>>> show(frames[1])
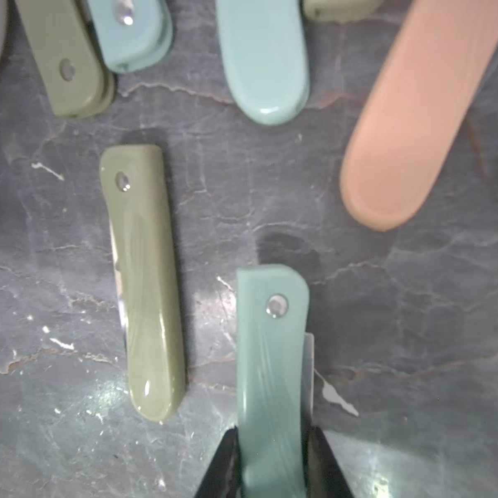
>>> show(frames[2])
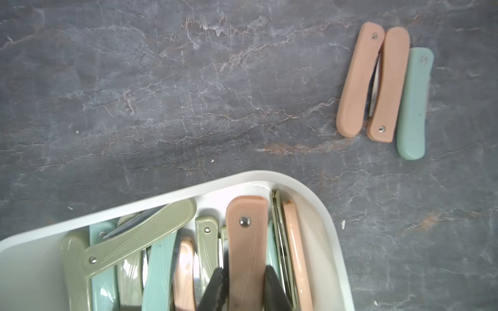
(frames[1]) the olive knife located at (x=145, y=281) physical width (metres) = 0.024
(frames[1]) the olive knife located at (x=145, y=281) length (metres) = 0.096
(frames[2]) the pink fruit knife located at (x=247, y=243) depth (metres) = 0.083
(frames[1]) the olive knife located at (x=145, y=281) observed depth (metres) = 0.096
